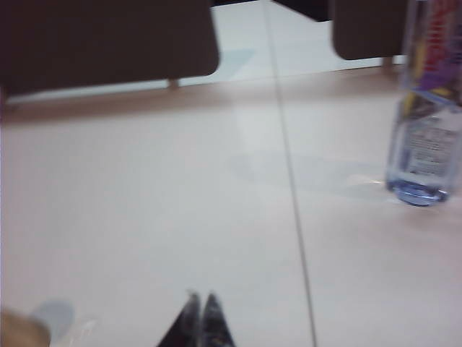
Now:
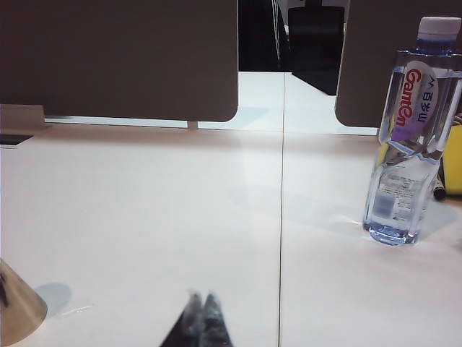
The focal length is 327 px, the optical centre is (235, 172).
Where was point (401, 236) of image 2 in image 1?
[433, 194]
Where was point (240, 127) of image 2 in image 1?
[226, 78]
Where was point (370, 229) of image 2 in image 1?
[397, 190]
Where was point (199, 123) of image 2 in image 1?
[180, 81]
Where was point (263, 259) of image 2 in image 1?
[281, 245]
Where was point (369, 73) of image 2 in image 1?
out of view
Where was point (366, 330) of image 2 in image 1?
[410, 318]
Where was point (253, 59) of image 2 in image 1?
out of view
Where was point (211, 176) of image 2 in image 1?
[205, 146]
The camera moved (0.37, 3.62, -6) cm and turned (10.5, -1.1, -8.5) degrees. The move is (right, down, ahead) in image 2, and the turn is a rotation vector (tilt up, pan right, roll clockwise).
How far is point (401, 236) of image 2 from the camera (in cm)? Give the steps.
Same point in image 1: (433, 194)
Lens distortion: small
Corrected for the turn = (433, 194) rotated by (-10.5, 1.1, 8.5) degrees = (439, 288)
Disparity in y = 288 − 236 = 52 px
Pixels from centre = 288 − 172 = 116 px
Depth = (focal length × move down − pixels from centre × move ahead) ÷ disparity = (327 × 3.62 − 116 × (-6)) ÷ 52 = (1183.74 − (-696)) ÷ 52 = 1879.74 ÷ 52 = 36.1 cm
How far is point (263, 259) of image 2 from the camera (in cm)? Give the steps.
Same point in image 1: (281, 245)
Lens distortion: small
Corrected for the turn = (281, 245) rotated by (-10.5, 1.1, 8.5) degrees = (274, 319)
Disparity in y = 319 − 259 = 60 px
Pixels from centre = 319 − 172 = 147 px
Depth = (focal length × move down − pixels from centre × move ahead) ÷ disparity = (327 × 3.62 − 147 × (-6)) ÷ 60 = (1183.74 − (-882)) ÷ 60 = 2065.74 ÷ 60 = 34.4 cm
